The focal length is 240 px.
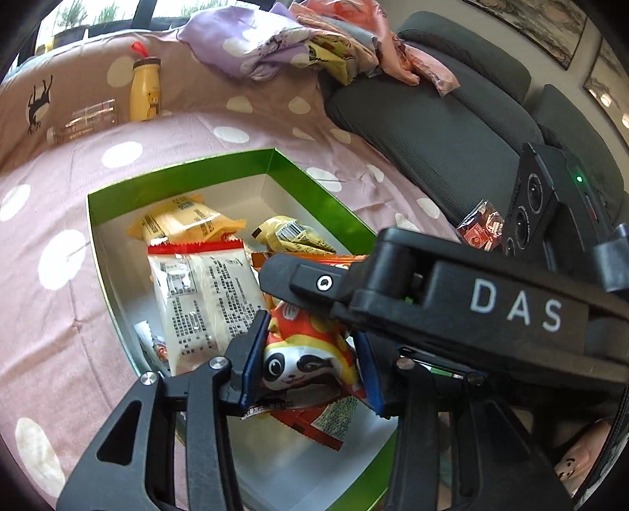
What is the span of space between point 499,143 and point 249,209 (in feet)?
2.483

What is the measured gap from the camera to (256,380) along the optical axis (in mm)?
79

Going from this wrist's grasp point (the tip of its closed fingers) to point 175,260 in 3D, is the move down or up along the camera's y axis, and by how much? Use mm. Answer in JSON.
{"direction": "up", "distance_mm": 32}

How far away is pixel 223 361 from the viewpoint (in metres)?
0.076

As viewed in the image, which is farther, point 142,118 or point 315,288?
point 142,118

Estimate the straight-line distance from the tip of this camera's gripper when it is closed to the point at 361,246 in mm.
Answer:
111

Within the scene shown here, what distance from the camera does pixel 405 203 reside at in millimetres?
499

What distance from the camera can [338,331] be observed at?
9.2 centimetres

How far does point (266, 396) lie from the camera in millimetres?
94

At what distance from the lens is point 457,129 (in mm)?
540

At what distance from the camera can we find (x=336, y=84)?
64.9 centimetres

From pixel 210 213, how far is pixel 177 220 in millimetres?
28

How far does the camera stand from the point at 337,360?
0.277 ft

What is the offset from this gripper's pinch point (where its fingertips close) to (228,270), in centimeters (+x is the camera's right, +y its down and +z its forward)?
(-5.5, -2.6, 1.6)

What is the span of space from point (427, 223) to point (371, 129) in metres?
0.333

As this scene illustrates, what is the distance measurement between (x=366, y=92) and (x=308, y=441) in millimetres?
823

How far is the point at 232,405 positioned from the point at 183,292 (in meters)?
0.079

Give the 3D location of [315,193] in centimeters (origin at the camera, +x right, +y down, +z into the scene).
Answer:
(0.1, -6.3, 23.5)

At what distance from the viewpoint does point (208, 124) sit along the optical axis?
1.223 ft

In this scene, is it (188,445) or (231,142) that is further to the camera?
(231,142)

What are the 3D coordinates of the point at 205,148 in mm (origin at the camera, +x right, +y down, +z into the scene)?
(-170, -168, 321)

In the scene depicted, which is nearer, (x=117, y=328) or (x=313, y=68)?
(x=117, y=328)

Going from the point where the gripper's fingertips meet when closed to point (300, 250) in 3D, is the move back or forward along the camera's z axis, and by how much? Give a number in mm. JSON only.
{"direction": "forward", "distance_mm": 63}

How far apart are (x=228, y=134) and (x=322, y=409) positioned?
17.13 inches

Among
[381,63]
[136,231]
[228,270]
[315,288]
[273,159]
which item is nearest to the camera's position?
[315,288]

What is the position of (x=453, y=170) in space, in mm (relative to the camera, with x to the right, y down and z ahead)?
(378, -234, 547)

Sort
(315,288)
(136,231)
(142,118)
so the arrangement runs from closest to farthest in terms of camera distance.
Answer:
(315,288) < (136,231) < (142,118)
